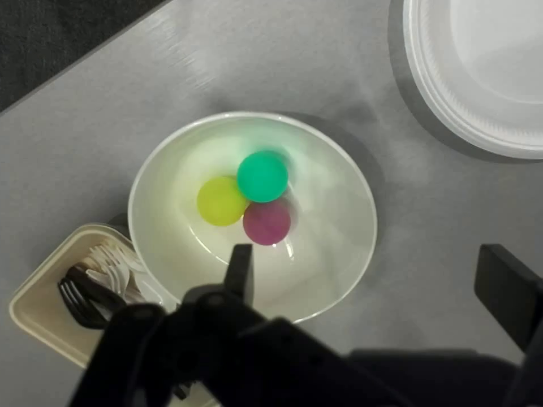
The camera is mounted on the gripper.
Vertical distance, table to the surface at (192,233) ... 2.3 cm
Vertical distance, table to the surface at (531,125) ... 1.7 cm
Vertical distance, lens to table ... 32.4 cm
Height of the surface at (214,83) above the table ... 0.0 cm
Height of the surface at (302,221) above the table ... 1.5 cm
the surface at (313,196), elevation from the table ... 1.6 cm
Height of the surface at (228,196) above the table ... 2.9 cm
